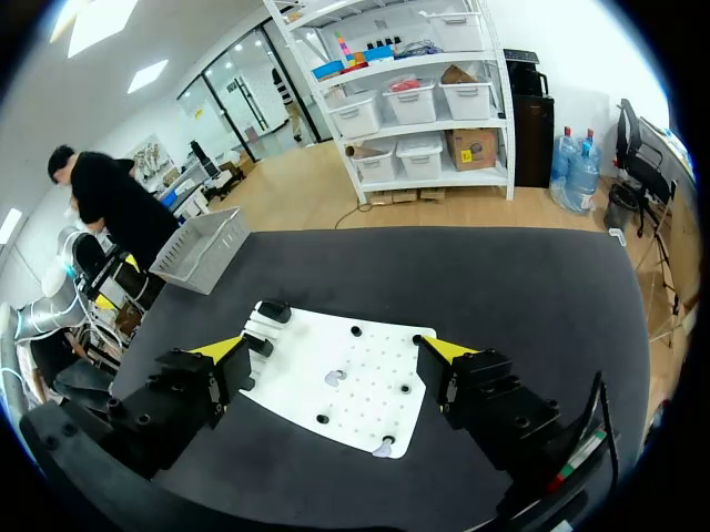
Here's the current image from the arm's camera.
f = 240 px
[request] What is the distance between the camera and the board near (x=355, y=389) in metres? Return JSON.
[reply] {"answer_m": 0.24}
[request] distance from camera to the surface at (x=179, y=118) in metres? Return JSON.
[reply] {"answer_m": 3.43}
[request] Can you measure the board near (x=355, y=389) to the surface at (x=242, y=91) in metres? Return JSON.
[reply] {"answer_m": 4.53}
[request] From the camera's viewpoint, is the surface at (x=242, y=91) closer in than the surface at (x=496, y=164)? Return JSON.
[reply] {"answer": false}
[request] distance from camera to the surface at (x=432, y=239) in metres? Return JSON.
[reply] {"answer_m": 0.36}
